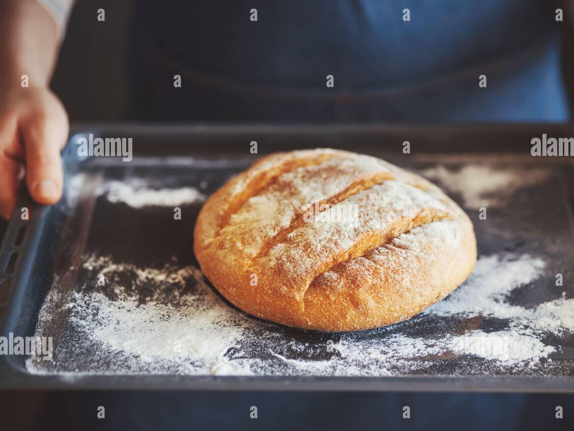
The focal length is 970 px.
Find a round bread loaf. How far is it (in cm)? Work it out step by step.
Position in the image: (333, 240)
Edge pixels: (196, 234), (474, 248)
Span in the image = sqrt((474 - 196)^2 + (248 - 234)^2) = 278 px
Real span ≈ 20.0 cm
Distance from the camera = focal length * real span / span in the image = 970 * 20.0 / 278 = 69.8 cm
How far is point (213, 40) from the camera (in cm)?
86.9
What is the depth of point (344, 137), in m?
0.843
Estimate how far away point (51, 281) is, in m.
0.712
